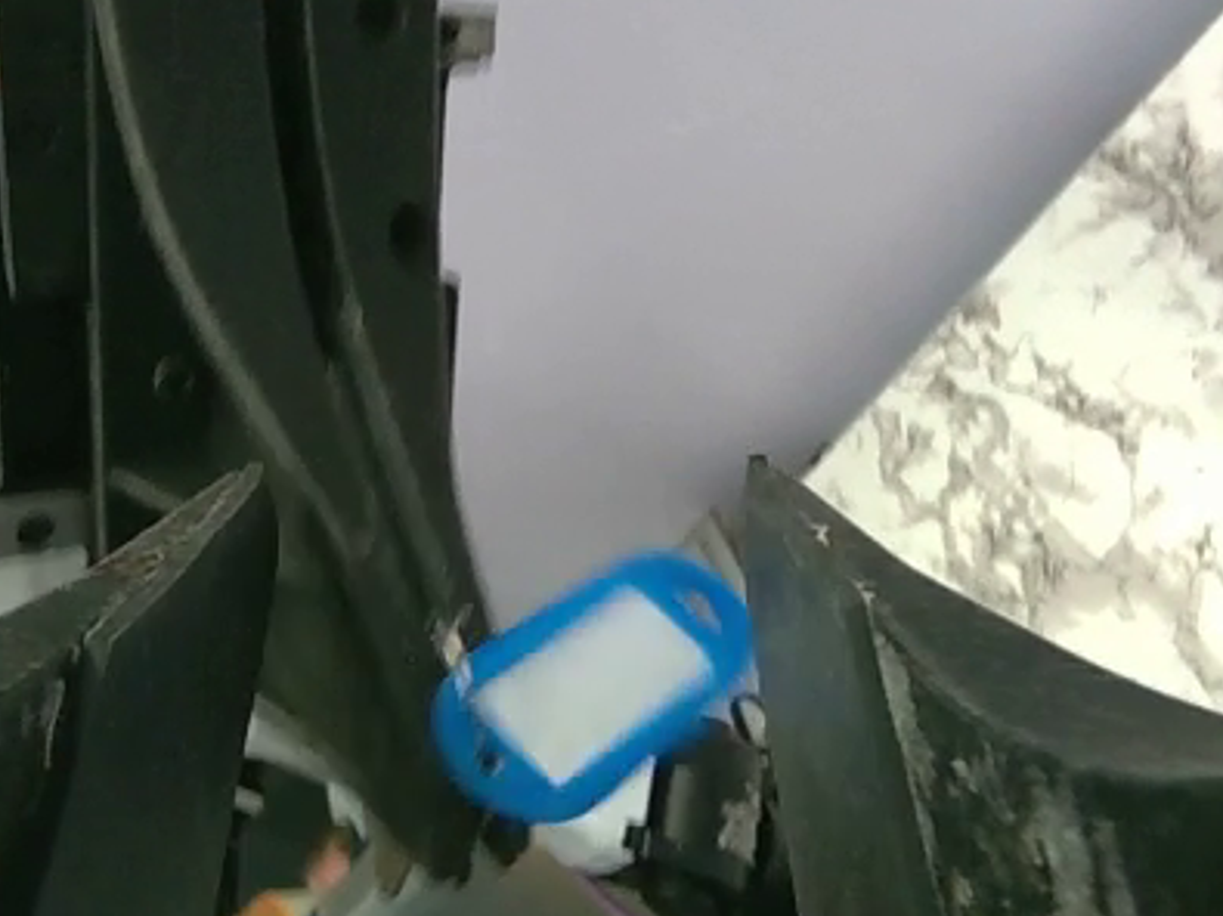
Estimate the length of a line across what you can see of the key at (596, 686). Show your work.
Real span ≈ 2.1 cm
Opposite edges: (544, 608), (649, 765)
Span in pixels = sqrt((649 - 544)^2 + (765 - 608)^2) = 189 px
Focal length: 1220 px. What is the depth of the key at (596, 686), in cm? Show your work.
Distance from the camera = focal length * real span / span in pixels = 1220 * 2.1 / 189 = 13.6 cm
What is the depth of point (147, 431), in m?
0.180
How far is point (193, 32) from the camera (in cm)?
16.1
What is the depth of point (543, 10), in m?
0.695
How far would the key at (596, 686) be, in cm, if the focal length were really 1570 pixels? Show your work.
Distance from the camera = focal length * real span / span in pixels = 1570 * 2.1 / 189 = 17.4 cm
